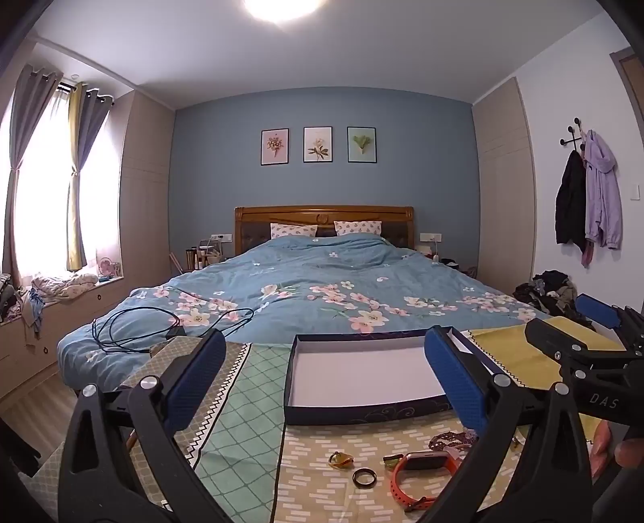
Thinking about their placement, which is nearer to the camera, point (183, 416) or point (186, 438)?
point (183, 416)

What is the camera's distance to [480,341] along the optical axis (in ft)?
1.307

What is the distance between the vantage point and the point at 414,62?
1.613 meters

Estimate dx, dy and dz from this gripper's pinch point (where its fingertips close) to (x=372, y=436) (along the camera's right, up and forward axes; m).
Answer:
(0.052, -0.159, 0.086)

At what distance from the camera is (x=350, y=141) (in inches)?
91.86

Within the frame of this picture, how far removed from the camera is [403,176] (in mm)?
2367

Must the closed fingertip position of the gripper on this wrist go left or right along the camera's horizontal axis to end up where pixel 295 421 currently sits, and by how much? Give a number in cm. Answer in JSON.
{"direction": "left", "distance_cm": 3.3}

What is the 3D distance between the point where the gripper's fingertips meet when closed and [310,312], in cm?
57.4

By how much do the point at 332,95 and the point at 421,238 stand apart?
5.955ft

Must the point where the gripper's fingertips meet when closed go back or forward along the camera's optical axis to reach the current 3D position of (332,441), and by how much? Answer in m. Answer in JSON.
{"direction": "forward", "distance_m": 0.082}

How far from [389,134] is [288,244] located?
155.5cm

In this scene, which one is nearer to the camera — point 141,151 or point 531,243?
point 531,243

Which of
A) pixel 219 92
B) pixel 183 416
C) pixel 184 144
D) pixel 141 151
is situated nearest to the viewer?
pixel 183 416

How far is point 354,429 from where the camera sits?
0.760 ft

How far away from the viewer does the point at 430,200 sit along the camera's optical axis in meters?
2.392

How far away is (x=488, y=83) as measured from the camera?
1.614 meters

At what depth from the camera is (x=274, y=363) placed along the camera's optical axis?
14.58 inches

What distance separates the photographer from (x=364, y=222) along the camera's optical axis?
2.228 m

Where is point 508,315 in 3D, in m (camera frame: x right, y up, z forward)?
(0.663, -0.201, 0.695)

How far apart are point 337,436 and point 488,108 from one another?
3009mm

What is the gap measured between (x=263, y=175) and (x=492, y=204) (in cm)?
242.9

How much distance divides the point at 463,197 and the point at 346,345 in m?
2.595

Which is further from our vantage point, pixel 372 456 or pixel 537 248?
pixel 537 248

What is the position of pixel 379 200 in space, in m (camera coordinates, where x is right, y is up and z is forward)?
(0.554, 0.593, 2.412)

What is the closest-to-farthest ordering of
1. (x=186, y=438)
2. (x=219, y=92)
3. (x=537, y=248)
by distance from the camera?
(x=186, y=438), (x=537, y=248), (x=219, y=92)

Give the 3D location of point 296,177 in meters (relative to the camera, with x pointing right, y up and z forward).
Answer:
(-0.290, 0.831, 2.405)

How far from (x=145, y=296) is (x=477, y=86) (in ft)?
10.491
